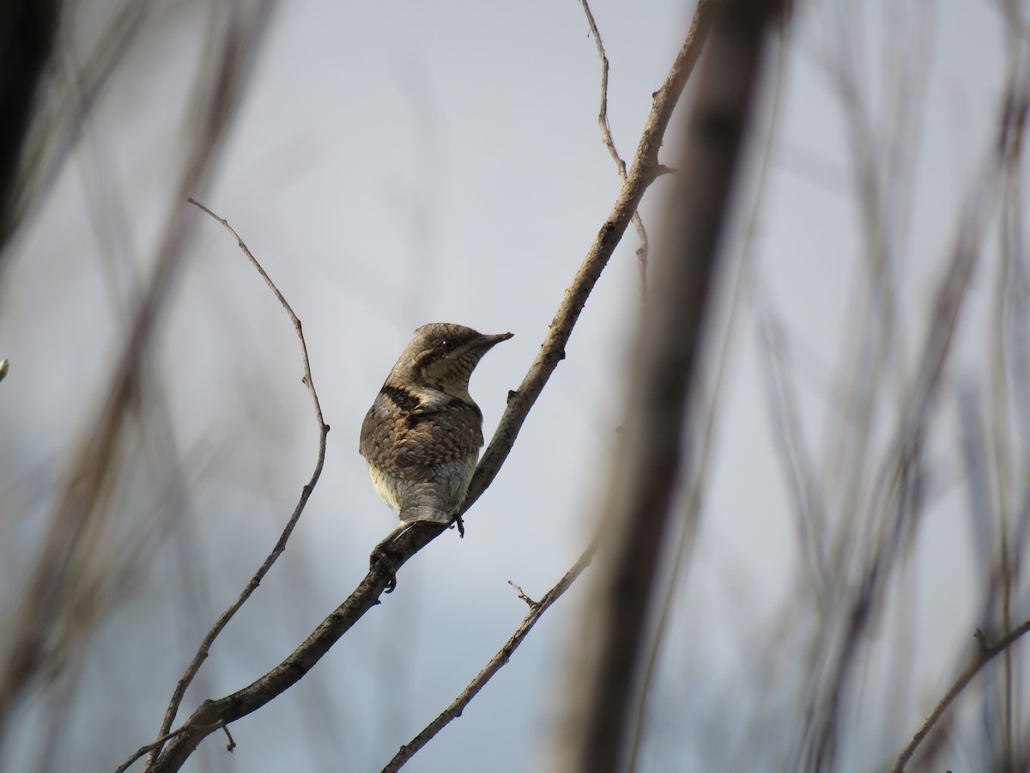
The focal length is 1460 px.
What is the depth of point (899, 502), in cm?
36.9
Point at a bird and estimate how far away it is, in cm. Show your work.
Location: (428, 426)
Edges: (397, 532), (449, 323)
Span in the image = √((449 − 397)² + (532 − 323)²) = 215 px
Real span ≈ 9.8 cm
Distance = focal length × real span / span in the image = 1460 × 9.8 / 215 = 66.5 cm
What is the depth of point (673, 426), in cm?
32.4
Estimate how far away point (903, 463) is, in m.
0.38
